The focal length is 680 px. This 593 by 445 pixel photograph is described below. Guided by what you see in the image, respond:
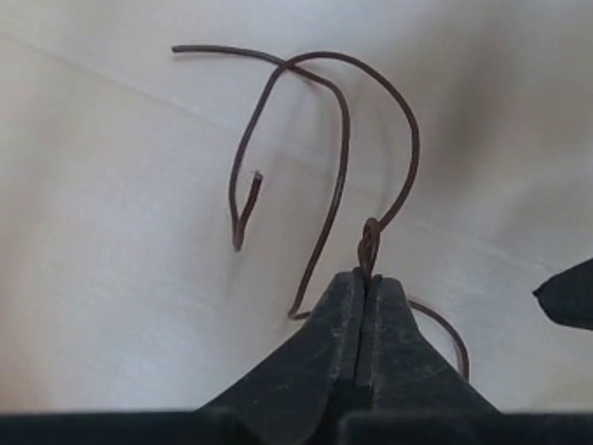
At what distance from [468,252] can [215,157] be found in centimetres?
7.9

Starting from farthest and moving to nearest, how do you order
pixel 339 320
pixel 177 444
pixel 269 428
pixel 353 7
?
pixel 353 7 → pixel 339 320 → pixel 269 428 → pixel 177 444

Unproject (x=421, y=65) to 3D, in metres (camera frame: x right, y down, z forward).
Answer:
(0.037, -0.046, 0.197)

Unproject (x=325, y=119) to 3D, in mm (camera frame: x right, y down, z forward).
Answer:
(9, -30, 198)

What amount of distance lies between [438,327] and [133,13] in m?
0.13

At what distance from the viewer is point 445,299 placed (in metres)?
0.20

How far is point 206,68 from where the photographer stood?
197 mm

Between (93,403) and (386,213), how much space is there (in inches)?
3.95

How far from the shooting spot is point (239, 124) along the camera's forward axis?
19.9 centimetres

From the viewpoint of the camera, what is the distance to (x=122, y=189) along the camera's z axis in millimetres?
200

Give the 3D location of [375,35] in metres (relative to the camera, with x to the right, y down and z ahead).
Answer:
(0.023, -0.054, 0.196)

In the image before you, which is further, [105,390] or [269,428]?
[105,390]

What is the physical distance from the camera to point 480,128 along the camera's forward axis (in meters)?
0.20

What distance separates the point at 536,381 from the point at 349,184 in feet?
0.28

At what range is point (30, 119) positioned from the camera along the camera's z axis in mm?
198

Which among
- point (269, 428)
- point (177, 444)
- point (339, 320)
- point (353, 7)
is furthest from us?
point (353, 7)

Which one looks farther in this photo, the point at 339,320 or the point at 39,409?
the point at 39,409

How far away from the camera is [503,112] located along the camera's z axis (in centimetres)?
19.8

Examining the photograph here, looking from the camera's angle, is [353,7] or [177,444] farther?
[353,7]

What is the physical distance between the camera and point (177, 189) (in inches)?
7.88

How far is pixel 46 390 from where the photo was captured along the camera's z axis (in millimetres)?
205

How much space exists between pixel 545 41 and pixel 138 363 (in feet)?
0.50

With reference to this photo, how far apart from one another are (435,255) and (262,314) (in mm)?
54
